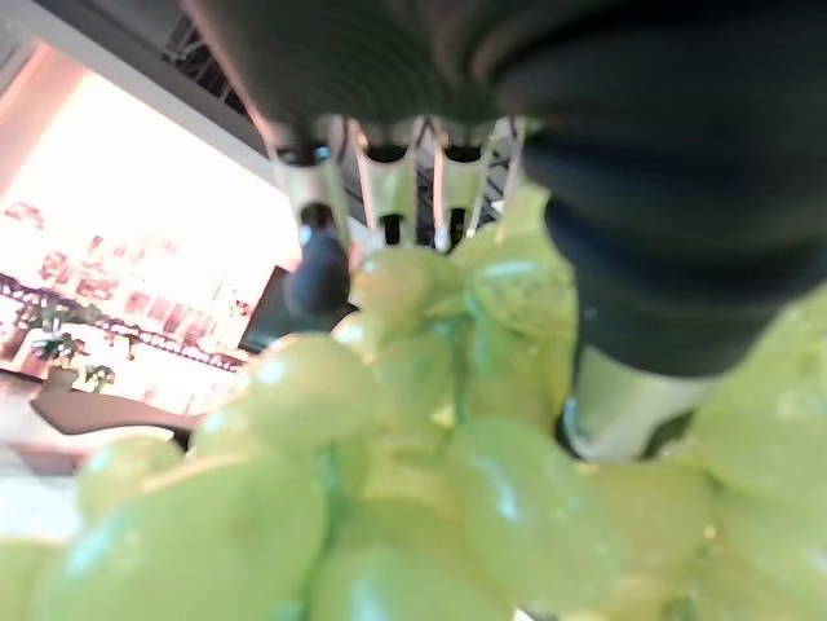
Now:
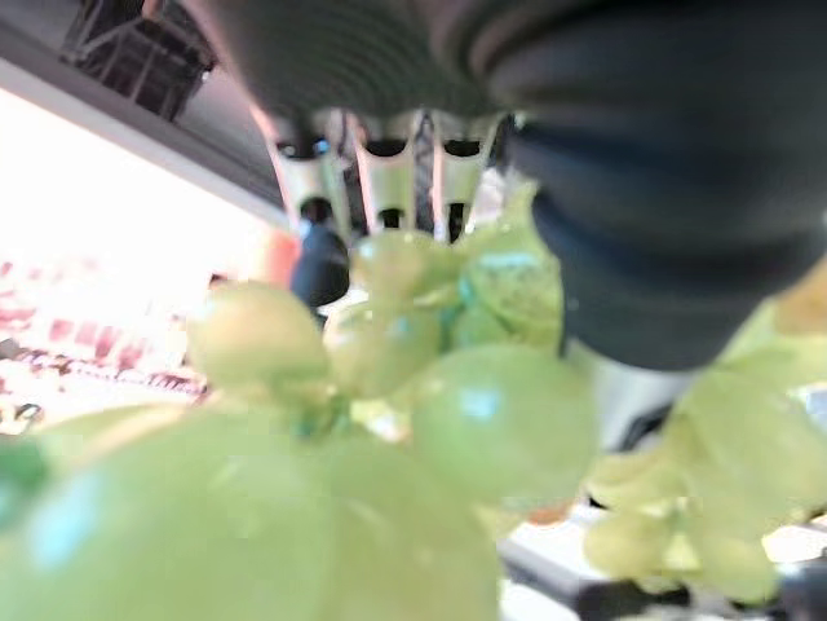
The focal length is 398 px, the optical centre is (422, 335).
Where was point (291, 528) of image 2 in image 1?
out of view
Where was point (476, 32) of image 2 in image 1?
on the gripper
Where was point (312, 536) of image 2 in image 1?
out of view
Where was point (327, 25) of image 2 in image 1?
on the gripper
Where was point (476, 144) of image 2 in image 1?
on the gripper
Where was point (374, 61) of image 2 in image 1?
on the gripper
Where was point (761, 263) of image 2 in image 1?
on the gripper
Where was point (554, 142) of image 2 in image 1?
on the gripper
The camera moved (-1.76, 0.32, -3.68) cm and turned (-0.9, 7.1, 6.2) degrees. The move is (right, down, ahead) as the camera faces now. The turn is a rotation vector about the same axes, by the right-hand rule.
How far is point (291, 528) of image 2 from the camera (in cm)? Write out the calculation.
Match in image 1: out of view, so can't triangulate
Depth ≈ 5.8 cm
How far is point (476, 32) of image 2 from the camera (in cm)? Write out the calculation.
Match in image 1: it moves with the camera, so can't triangulate
Depth ≈ 6.0 cm
